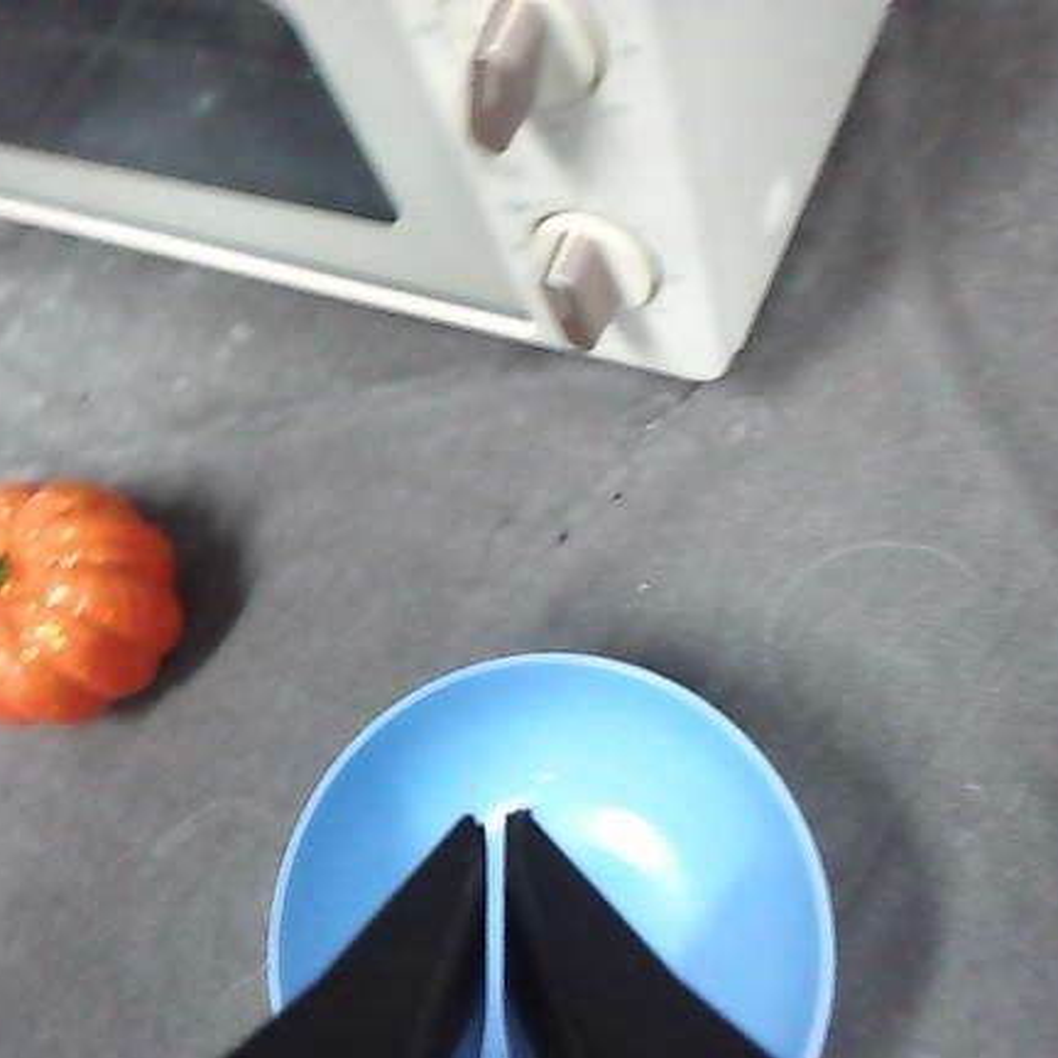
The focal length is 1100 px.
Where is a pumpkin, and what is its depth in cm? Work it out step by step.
Position in the image: (47, 611)
Endpoints: (40, 487), (52, 721)
Span in pixels = sqrt((52 - 40)^2 + (721 - 487)^2) = 234 px
Physical span: about 7.6 cm
Distance from the camera = focal length * physical span / span in pixels = 1100 * 7.6 / 234 = 35.7 cm
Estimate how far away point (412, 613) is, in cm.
36.4
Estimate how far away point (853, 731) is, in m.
0.312
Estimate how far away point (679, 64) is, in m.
0.235
